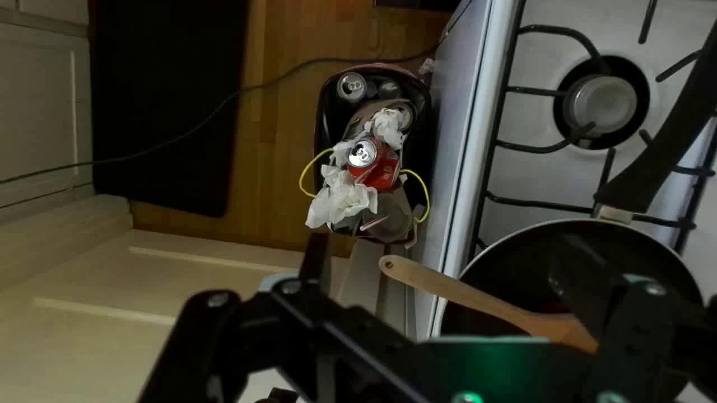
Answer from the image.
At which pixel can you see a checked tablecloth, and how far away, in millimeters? I can't answer that: there isn't a checked tablecloth in the photo.
From where the camera stands, is the pan at (x=521, y=258) or pixel (x=22, y=338) closer? Answer in a sentence. The nearer one is the pan at (x=521, y=258).
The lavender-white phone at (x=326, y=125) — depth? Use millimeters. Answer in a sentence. There isn't a lavender-white phone in this view.
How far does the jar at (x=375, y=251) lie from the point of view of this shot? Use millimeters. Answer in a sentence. I can't spot any jar.
